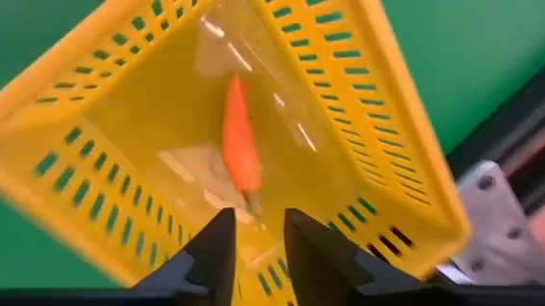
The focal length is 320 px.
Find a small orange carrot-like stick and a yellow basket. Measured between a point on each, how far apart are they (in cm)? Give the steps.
Small orange carrot-like stick: pixel (242, 160), depth ≈ 14.6 cm
Yellow basket: pixel (89, 143), depth ≈ 13.3 cm
Difference across the image ≈ 6.5 cm
Depth difference = 14.6 - 13.3 = 1.3 cm
Distance = sqrt(difference across the image^2 + depth difference^2) = sqrt(6.5^2 + 1.3^2) = 6.6 cm
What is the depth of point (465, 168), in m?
0.176
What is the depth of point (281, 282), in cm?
16.8
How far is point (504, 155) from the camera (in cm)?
17.8
